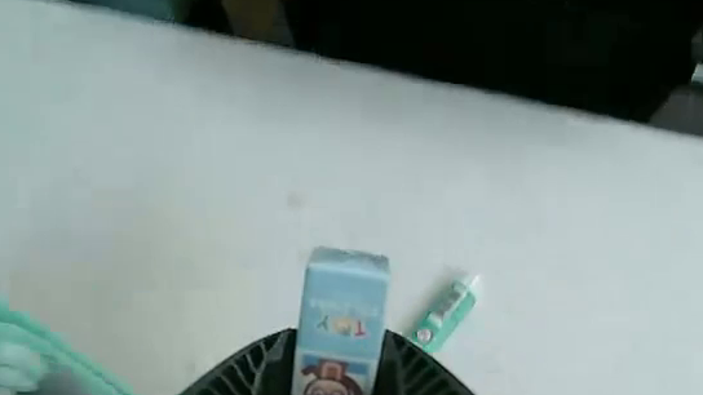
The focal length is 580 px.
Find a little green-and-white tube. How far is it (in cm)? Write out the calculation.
Position in the image: (441, 314)
Edges: (431, 297), (460, 321)
Size in the image = √((460 − 431)² + (321 − 297)²) = 38 px
Actual size ≈ 2.4 cm
Depth = focal length × actual size / size in the image = 580 × 2.4 / 38 = 36.6 cm
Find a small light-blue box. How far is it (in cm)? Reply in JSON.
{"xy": [344, 294], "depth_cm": 12.6}
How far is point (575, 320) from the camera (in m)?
0.362
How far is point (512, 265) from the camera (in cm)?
37.6
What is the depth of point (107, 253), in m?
0.390
